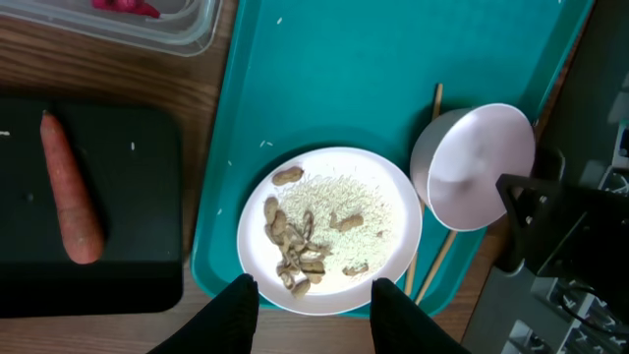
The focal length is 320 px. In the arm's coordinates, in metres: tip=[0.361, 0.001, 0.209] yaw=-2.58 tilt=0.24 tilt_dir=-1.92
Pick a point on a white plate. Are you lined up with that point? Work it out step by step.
White plate: at (335, 161)
Spot straight below the gripper: (270, 144)
Offset right in the image ≈ 0.060 m
Offset up in the image ≈ -0.017 m
Image right, in the arm's axes = (cos(yaw), sin(yaw)) = (cos(-2.58), sin(-2.58)) = (-0.846, -0.533)
Image up, in the arm's axes = (-sin(yaw), cos(yaw)) = (0.533, -0.846)
Move = offset right · image right + offset up · image up = 0.060 · (-0.846, -0.533) + (-0.017) · (0.533, -0.846) = (-0.060, -0.018) m
Goal = tip + move = (0.361, 0.001) + (-0.060, -0.018) = (0.301, -0.017) m
Distance to move = √((-0.060)² + (-0.018)²) = 0.063 m
Lined up (within 0.02 m)? 0.063 ≥ 0.02, so no
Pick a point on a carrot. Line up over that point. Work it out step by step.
Carrot: at (80, 225)
Spot straight below the gripper: (270, 144)
Offset right in the image ≈ -0.161 m
Offset up in the image ≈ -0.058 m
Image right, in the arm's axes = (cos(yaw), sin(yaw)) = (cos(-2.58), sin(-2.58)) = (-0.846, -0.533)
Image up, in the arm's axes = (-sin(yaw), cos(yaw)) = (0.533, -0.846)
Move = offset right · image right + offset up · image up = -0.161 · (-0.846, -0.533) + (-0.058) · (0.533, -0.846) = (0.105, 0.135) m
Goal = tip + move = (0.361, 0.001) + (0.105, 0.135) = (0.466, 0.136) m
Distance to move = √(0.105² + 0.135²) = 0.171 m
Lined up before moving (within 0.02 m)? 0.171 ≥ 0.02, so no
